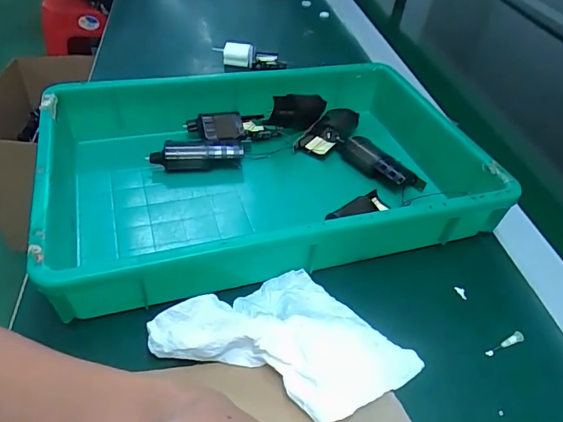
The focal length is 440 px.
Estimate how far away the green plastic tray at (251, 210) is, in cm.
40.8
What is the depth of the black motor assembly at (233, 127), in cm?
47.4
